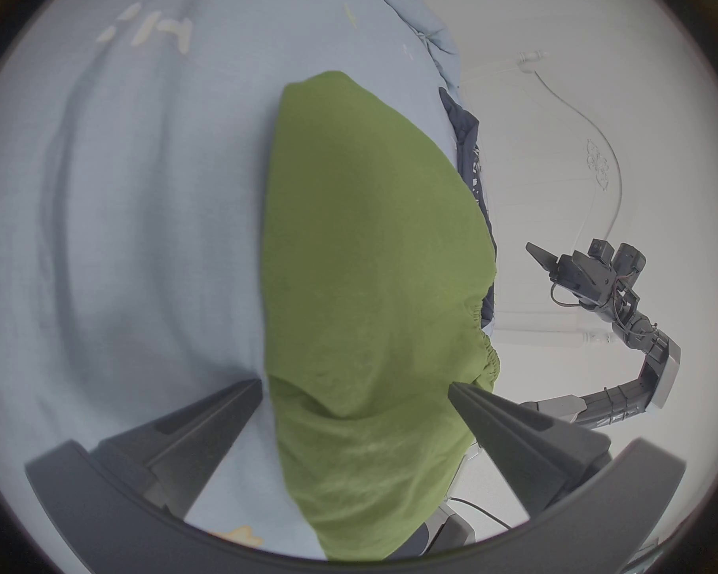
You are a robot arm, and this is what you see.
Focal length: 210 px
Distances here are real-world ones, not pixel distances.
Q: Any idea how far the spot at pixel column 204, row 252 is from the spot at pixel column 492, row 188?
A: 103.0 centimeters
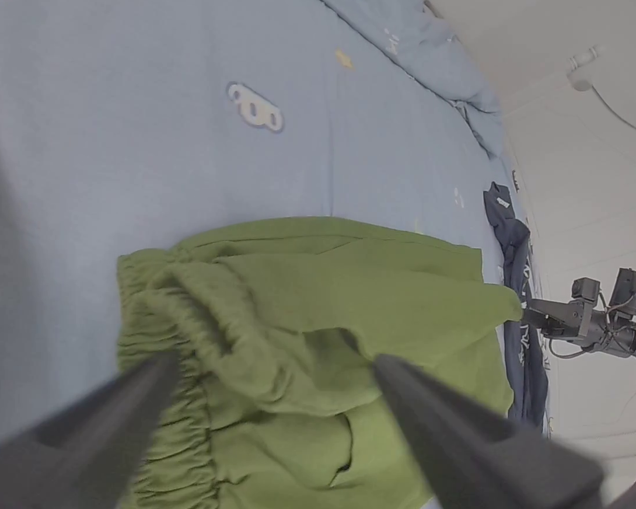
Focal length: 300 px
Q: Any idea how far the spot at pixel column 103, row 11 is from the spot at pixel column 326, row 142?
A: 20.3 centimeters
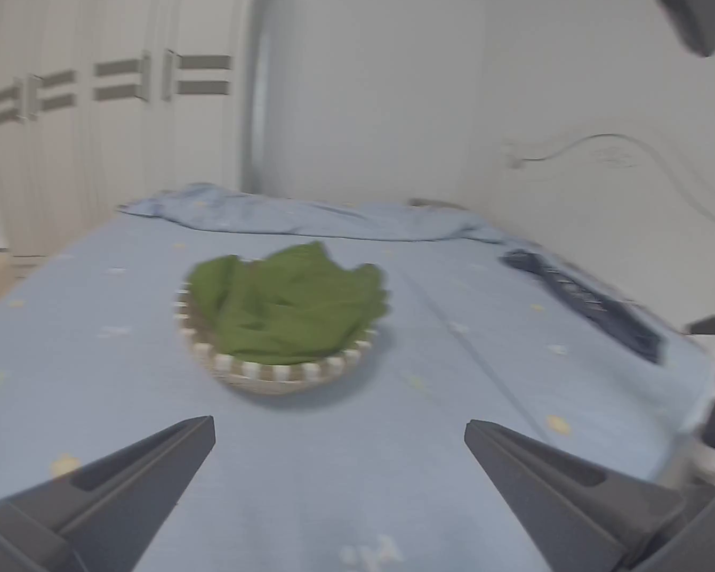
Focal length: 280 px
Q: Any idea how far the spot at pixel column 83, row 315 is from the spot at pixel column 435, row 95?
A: 221.6 centimeters
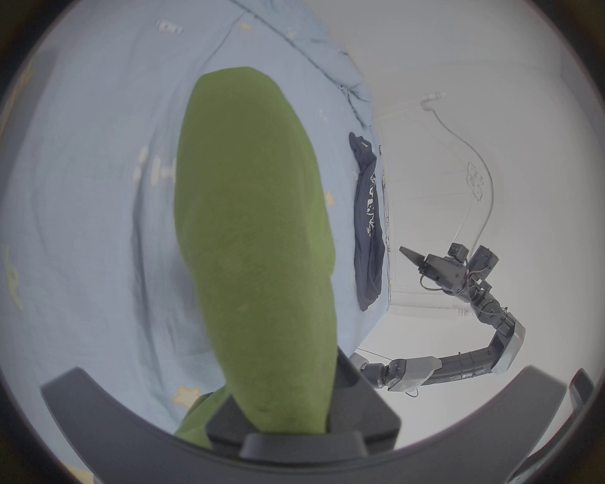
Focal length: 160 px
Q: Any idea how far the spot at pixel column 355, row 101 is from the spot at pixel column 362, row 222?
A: 58.9 centimeters
